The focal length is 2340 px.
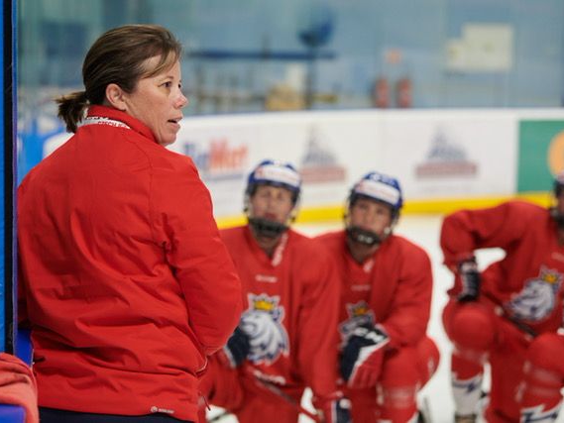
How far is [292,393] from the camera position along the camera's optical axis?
6.91 m

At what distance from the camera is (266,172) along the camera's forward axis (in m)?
6.97

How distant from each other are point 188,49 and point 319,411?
1147 cm

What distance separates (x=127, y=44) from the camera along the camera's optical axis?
3544 mm

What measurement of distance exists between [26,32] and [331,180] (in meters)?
5.61

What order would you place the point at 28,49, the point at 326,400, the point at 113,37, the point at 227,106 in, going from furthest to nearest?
the point at 227,106
the point at 28,49
the point at 326,400
the point at 113,37

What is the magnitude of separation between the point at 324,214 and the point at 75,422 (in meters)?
14.6

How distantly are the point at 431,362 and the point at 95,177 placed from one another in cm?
368

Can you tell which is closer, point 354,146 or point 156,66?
point 156,66

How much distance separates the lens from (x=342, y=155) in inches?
729

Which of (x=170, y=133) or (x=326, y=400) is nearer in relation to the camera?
(x=170, y=133)

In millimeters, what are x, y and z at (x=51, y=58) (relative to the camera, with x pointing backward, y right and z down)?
(-13821, -1365, -902)

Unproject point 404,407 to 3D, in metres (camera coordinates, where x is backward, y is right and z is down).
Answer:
(-6.63, 0.35, 0.56)

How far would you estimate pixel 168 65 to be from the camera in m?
3.61

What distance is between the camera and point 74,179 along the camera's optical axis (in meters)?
3.51

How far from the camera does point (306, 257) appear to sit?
6.84 m

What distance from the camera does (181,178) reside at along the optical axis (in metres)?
3.46

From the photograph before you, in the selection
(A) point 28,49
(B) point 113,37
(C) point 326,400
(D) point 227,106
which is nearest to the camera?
(B) point 113,37

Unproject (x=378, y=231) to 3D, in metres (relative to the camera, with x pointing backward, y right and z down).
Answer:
(-7.14, 0.29, 0.06)

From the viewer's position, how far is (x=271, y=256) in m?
6.90

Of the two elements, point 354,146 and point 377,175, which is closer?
point 377,175

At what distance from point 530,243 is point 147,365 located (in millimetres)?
4689

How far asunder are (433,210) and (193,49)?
2406 millimetres
